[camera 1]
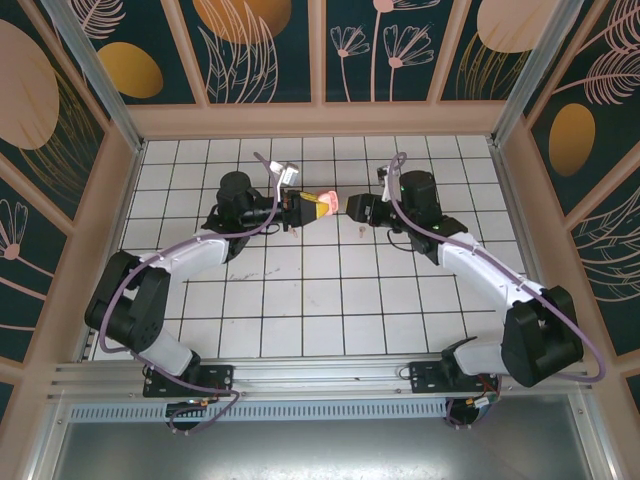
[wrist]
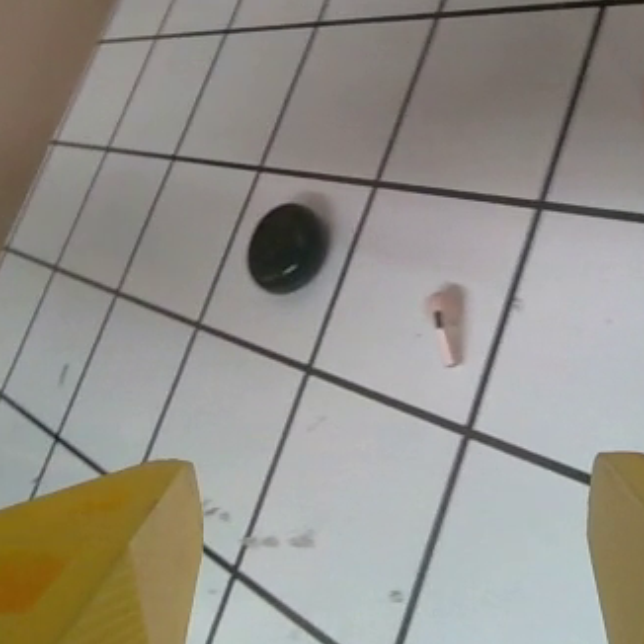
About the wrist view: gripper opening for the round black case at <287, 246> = 0.047 m
